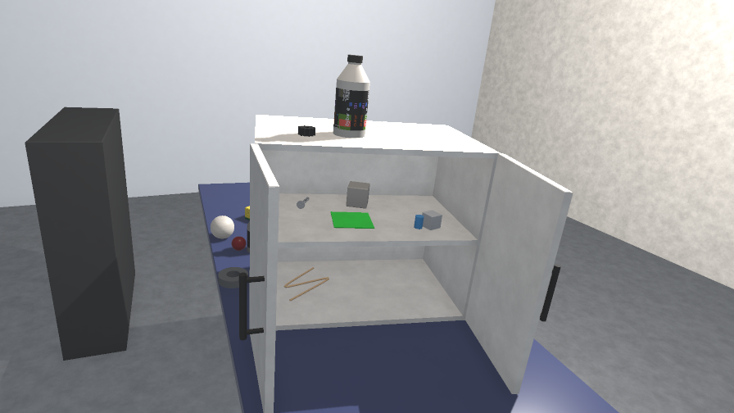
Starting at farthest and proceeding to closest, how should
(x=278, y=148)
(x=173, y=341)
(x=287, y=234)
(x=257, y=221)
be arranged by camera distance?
(x=173, y=341)
(x=287, y=234)
(x=278, y=148)
(x=257, y=221)

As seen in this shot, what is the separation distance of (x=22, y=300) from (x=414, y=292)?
7.069 feet

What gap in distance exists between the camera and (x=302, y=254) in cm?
119.3

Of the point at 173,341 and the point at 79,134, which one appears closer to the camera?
the point at 79,134

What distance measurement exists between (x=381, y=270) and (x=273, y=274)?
0.60 metres

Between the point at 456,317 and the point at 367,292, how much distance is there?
0.711 ft

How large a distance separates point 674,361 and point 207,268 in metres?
2.57

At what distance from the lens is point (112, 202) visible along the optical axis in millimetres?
1804

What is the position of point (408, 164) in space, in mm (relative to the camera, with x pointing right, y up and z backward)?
(107, 109, -1165)

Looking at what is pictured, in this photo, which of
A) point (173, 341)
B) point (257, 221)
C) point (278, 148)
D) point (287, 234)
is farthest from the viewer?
point (173, 341)

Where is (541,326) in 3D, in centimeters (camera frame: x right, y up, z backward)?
(94.5, -65.1, -243.8)

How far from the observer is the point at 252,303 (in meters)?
0.83

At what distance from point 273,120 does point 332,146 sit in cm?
23.7

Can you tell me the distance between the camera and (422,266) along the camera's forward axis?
4.058 ft

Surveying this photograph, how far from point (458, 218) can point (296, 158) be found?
0.41m

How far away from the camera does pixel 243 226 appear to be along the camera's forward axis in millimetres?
1401

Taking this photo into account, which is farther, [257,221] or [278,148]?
[278,148]

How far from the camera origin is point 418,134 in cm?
99.7

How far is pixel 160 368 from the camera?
1884 millimetres

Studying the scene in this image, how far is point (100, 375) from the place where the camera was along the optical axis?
71.43 inches

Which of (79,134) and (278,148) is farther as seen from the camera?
(79,134)

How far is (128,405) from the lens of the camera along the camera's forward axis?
1.69 metres

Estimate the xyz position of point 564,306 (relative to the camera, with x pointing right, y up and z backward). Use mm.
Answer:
(1163, -593, -2652)
